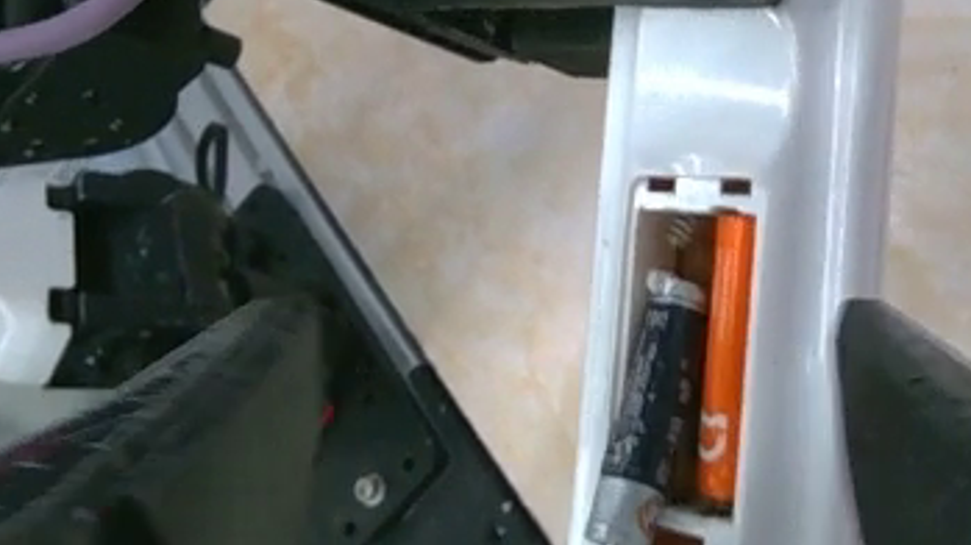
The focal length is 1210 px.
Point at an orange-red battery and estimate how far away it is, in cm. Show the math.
Pixel: (735, 226)
Edges: (713, 510), (737, 214)
Apparent span = √((737 − 713)² + (510 − 214)²) = 297 px
True span ≈ 4.4 cm
Distance from the camera = focal length × true span ÷ apparent span = 1210 × 4.4 ÷ 297 = 17.9 cm
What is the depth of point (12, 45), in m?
0.281
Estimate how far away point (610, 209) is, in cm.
19.5
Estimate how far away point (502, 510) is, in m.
0.497
